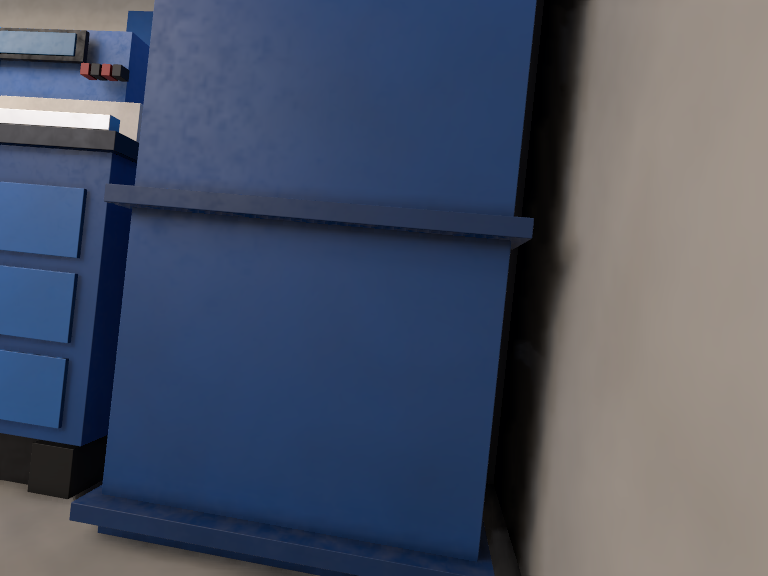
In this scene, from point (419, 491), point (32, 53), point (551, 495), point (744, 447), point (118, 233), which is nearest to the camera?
point (744, 447)

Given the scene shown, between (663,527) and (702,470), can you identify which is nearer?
(702,470)

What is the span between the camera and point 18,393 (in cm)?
109.8

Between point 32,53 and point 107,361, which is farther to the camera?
point 32,53

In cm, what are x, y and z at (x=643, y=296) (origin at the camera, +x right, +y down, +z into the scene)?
(33.1, 1.1, 53.9)

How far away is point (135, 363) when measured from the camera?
0.962 metres

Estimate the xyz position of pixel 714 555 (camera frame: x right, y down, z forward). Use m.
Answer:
(0.286, 0.232, 0.366)

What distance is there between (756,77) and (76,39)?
7.948ft

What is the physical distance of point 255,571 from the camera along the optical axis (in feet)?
2.939

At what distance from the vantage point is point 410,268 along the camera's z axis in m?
0.889

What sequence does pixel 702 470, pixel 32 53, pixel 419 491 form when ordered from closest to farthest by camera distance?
1. pixel 702 470
2. pixel 419 491
3. pixel 32 53

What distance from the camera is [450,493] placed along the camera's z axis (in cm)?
87.2

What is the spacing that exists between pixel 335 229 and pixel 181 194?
33.5 centimetres

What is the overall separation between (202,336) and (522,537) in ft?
2.879

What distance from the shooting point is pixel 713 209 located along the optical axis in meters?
0.417

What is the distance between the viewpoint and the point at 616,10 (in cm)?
74.3

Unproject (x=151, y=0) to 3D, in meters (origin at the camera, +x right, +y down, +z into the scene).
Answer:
(-3.661, -4.527, 6.656)

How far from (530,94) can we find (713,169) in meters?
1.174

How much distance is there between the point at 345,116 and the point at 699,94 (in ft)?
2.101

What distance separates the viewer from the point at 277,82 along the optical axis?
931 millimetres

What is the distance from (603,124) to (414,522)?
0.853 m

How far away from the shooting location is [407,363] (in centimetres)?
88.7

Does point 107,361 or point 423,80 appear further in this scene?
point 107,361
